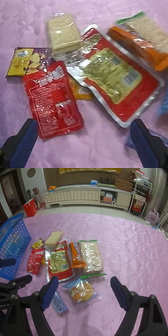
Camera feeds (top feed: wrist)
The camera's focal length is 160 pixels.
Prompt: Camera-to-red packet near (54, 102) range, in mm?
Response: I'd say 176 mm.

Prompt: The red packet near (54, 102) length, in mm?
Response: I'd put the red packet near (54, 102) at 82 mm.

Prompt: More than 80 mm wide: is that true of the red packet near (54, 102)?
Response: nope

